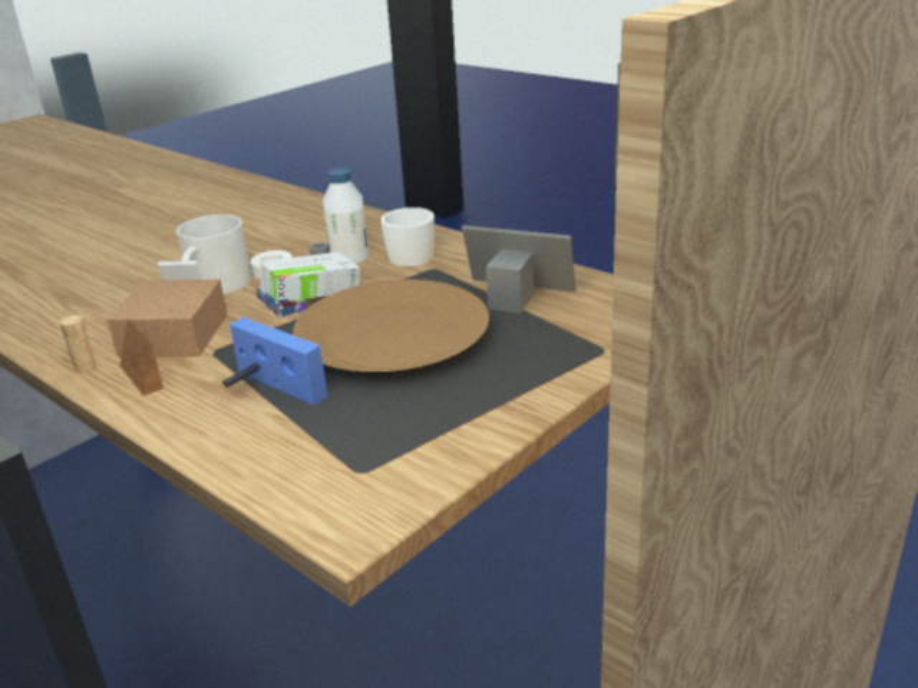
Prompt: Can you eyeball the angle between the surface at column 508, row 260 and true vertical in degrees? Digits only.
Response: 90

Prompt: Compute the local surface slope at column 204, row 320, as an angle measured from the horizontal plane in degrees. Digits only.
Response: 90

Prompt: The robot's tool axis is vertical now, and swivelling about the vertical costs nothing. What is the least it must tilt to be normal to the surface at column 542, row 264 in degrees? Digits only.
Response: 73

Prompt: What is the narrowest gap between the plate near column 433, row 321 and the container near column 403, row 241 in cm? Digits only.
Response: 9.1

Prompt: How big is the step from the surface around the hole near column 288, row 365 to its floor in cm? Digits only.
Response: 0.5

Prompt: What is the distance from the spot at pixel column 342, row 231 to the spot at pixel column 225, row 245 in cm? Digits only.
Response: 16.3

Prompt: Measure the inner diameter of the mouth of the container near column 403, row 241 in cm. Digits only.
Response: 6.5

